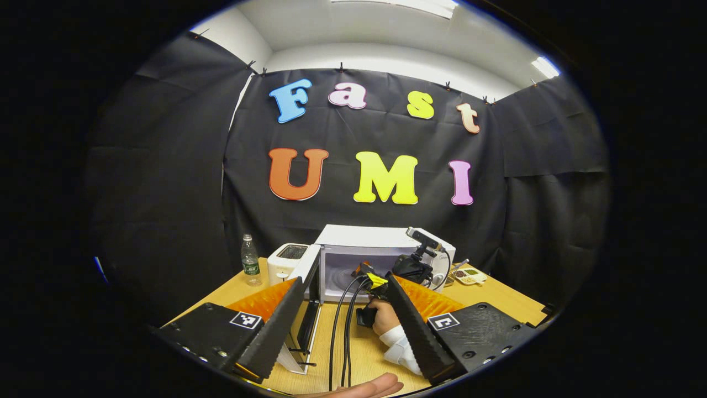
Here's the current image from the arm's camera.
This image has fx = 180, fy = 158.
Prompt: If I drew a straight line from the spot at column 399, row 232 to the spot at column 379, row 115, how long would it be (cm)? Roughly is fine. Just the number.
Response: 72

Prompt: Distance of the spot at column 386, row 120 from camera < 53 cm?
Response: No.

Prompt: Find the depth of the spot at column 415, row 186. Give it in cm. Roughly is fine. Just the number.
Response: 87

